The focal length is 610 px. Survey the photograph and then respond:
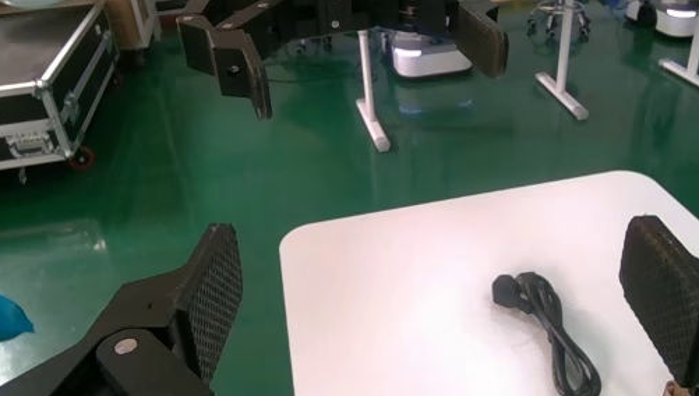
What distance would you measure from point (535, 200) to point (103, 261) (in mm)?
1897

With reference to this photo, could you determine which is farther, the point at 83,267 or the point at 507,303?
the point at 83,267

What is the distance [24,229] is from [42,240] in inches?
6.11

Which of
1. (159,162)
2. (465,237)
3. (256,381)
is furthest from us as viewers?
(159,162)

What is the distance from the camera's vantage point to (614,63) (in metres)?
3.618

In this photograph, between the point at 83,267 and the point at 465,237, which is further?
the point at 83,267

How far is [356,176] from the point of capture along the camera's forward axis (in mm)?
2751

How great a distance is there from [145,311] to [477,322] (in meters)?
0.671

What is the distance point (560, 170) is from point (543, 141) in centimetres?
28.4

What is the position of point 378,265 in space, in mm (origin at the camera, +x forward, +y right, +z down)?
(849, 42, 95)

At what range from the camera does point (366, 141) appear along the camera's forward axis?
3.035m

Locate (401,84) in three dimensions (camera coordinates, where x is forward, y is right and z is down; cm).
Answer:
(357.7, 30.9, -66.7)

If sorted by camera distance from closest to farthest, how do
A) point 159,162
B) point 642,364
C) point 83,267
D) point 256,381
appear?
point 642,364, point 256,381, point 83,267, point 159,162

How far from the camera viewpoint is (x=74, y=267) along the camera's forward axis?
7.752ft

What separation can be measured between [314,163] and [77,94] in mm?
1210

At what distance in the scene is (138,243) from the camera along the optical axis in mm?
2457

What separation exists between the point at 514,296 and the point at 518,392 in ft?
0.397

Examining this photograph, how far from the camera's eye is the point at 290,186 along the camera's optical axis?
273.2 centimetres

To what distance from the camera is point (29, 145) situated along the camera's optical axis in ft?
9.003

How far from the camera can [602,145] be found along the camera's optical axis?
2.812 meters

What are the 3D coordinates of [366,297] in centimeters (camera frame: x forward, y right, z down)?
(79.4, 2.3, 13.0)

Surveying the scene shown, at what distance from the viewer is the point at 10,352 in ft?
6.581

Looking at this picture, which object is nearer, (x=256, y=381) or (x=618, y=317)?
(x=618, y=317)
